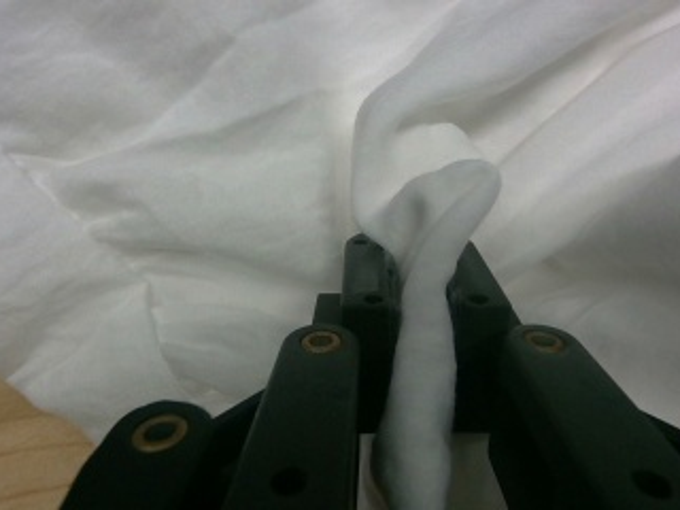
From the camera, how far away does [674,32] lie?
0.133 m

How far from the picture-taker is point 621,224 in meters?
0.118

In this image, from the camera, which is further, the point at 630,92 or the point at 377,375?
the point at 630,92

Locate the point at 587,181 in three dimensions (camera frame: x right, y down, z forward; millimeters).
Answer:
(72, -21, 130)

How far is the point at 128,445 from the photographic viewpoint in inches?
2.22

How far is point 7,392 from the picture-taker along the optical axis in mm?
117

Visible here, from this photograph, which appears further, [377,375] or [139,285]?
[139,285]

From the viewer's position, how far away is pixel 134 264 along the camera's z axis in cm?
14.3

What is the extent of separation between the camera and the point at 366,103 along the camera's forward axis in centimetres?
13.5

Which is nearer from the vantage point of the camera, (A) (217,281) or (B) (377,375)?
(B) (377,375)

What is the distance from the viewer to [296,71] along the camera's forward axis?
138 millimetres

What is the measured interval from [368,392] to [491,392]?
2.1 centimetres

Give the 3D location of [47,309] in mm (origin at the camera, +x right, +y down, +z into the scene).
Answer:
(-81, 15, 131)

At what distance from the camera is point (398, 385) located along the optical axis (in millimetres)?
80

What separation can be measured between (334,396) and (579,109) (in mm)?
123

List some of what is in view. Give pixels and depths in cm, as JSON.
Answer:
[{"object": "white cloth", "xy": [428, 213], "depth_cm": 11.8}]

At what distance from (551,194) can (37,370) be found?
0.484 feet

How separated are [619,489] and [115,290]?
13.3 centimetres
